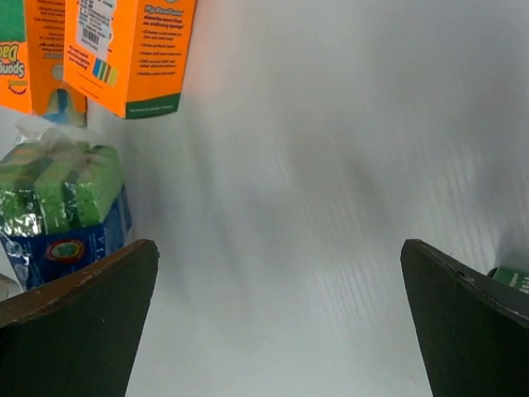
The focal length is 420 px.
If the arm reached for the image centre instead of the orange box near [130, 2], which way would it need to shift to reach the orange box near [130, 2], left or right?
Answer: Left
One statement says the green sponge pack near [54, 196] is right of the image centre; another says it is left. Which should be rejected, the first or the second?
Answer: The first
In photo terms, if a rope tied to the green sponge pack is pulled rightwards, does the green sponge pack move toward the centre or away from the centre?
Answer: Toward the centre
